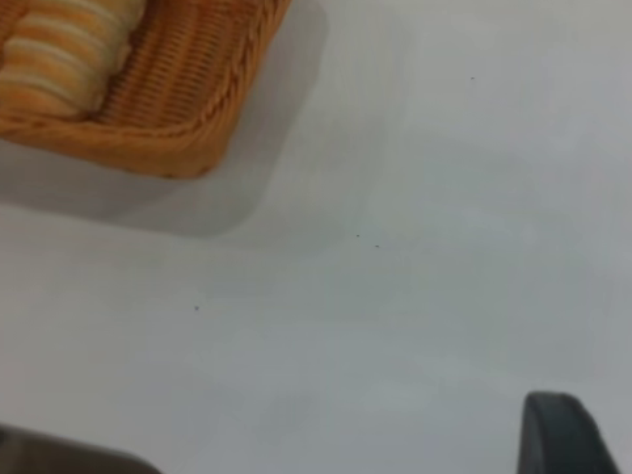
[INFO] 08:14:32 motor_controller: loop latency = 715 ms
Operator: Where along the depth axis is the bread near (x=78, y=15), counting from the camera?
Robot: Approx. 47.4 centimetres
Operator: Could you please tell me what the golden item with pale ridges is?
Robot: It looks like a loaf of bread.
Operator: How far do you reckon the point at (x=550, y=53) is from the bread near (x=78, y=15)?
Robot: Approx. 30.0 centimetres
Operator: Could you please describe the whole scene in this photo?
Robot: A woven orange-brown basket holding what looks like a loaf of bread sits at the upper left of a pale surface with a few small dark specks. Most of the surface is empty, and dark shapes, probably parts of the gripper, show at the two bottom corners.
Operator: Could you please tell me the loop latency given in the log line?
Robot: The loop latency is 715 ms.
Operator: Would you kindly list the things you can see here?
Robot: I can see a woven basket, a loaf of bread, a pale surface with a few dark specks, and dark shapes at the bottom corners.
